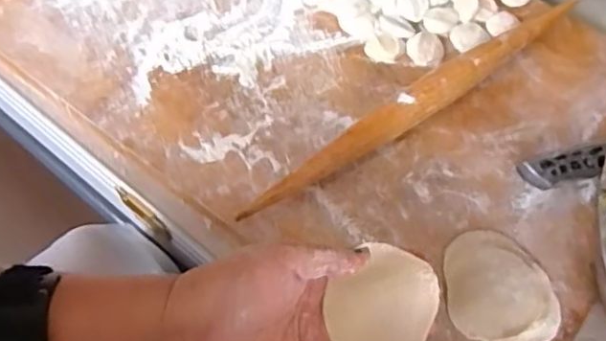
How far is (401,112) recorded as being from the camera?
19.79 inches

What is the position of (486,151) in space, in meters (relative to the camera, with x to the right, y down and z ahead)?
(0.149, -0.015, 0.520)

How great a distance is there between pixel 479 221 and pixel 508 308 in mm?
76

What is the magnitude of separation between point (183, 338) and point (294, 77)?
28.6 centimetres

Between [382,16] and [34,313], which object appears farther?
[382,16]

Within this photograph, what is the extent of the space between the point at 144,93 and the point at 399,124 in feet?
0.703

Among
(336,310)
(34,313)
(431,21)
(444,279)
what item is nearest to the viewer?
(34,313)

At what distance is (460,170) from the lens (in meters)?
0.510

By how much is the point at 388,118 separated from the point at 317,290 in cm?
18.0

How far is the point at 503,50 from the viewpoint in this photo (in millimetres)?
542

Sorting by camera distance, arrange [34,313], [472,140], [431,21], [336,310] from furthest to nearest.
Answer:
[431,21], [472,140], [336,310], [34,313]

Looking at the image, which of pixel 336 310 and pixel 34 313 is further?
pixel 336 310

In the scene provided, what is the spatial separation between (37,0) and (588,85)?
49.8 cm

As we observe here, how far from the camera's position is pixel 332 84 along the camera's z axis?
552mm

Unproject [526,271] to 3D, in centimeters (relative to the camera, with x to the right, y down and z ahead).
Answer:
(15.9, 7.2, 45.4)

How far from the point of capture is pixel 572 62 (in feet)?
1.873

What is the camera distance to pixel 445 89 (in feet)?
1.706

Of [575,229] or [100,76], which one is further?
[100,76]

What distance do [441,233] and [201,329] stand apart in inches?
8.91

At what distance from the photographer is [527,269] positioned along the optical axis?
1.496ft

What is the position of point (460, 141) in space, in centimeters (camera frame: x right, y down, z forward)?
(12.9, -2.4, 52.5)

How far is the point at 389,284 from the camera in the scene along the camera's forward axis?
14.36 inches

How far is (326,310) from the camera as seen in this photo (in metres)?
0.364
